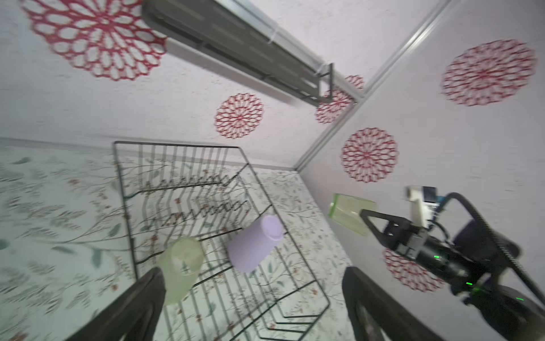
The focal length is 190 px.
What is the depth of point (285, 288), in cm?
51.1
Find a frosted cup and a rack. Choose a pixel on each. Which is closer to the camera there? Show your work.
Frosted cup: at (252, 244), depth ≈ 40.7 cm
Rack: at (194, 191), depth ≈ 55.3 cm
Comparison: 40.7 < 55.3
Closer: frosted cup
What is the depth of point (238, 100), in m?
0.582
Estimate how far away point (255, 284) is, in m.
0.474
